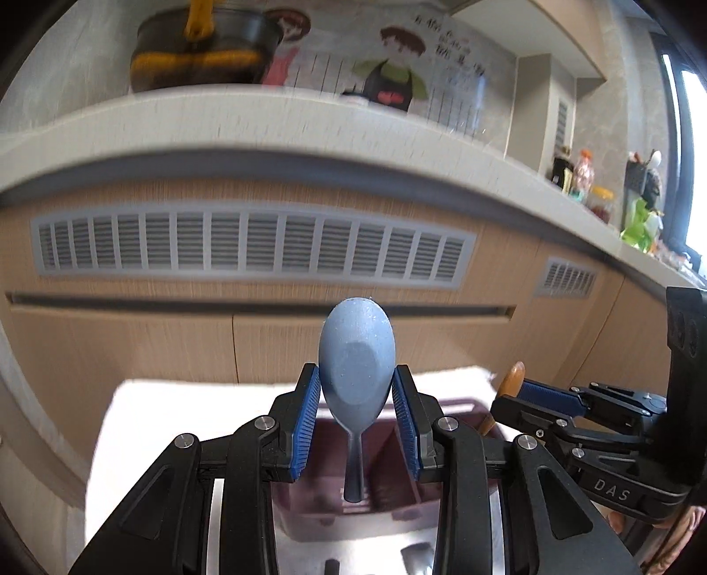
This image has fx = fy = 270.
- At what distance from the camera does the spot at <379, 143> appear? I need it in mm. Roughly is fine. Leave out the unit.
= 218
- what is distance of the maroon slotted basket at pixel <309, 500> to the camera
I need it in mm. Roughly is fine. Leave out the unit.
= 204
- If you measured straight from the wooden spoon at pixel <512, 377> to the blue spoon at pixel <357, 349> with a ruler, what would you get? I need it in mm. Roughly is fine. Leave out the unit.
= 123
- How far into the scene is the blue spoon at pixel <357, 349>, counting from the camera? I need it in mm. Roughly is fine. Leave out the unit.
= 108
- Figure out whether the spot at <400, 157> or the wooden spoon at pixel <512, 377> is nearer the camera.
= wooden spoon at pixel <512, 377>
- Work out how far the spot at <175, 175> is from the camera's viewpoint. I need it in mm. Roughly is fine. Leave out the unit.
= 197
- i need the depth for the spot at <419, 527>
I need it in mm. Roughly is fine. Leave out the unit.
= 168
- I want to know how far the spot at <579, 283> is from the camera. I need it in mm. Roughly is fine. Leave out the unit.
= 468
